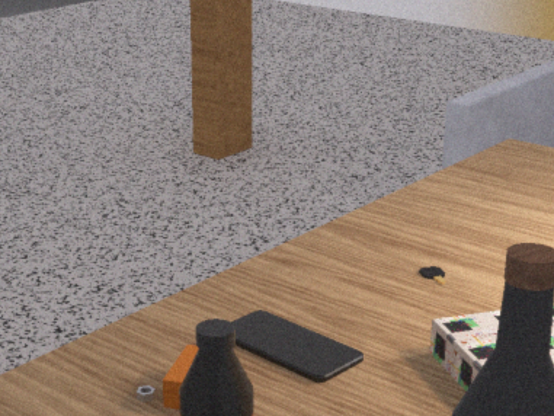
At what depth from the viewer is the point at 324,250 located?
140.9cm

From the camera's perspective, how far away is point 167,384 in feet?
3.38

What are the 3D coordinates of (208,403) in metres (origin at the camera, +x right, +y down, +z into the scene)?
(-0.051, 0.146, 0.807)

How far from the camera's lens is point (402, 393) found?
42.23 inches

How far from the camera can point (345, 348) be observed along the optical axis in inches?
44.96

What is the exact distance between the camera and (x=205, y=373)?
80.9 centimetres

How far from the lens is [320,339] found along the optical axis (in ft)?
3.81

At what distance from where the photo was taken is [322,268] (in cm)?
135.6

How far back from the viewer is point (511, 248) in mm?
641

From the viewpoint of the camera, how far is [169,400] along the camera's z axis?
40.80 inches
